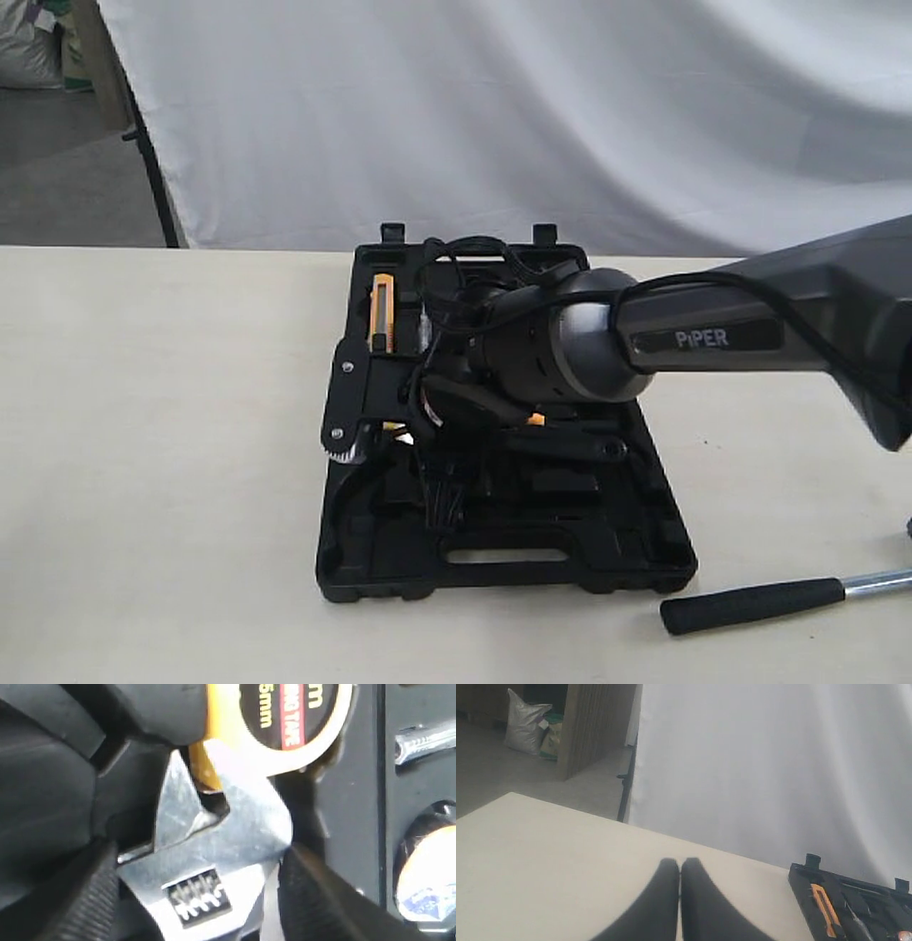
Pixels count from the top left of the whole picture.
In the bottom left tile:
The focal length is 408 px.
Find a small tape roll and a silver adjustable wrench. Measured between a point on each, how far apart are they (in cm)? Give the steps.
Small tape roll: pixel (425, 879), depth ≈ 19.4 cm
Silver adjustable wrench: pixel (215, 836), depth ≈ 11.8 cm
Difference across the image ≈ 10.8 cm
Depth difference = 19.4 − 11.8 = 7.6 cm
Straight-line distance = √(difference across the image² + depth difference²) = √(10.8² + 7.6²) = 13.2 cm
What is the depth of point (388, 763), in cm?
17.2
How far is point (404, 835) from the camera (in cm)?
18.9
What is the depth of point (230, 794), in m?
0.119
